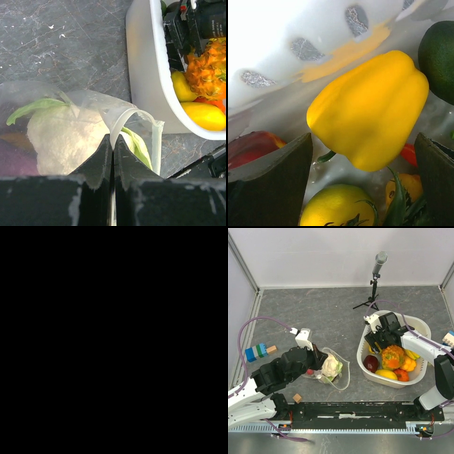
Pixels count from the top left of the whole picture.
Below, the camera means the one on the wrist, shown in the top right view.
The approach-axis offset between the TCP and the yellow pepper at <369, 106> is 8 millimetres.
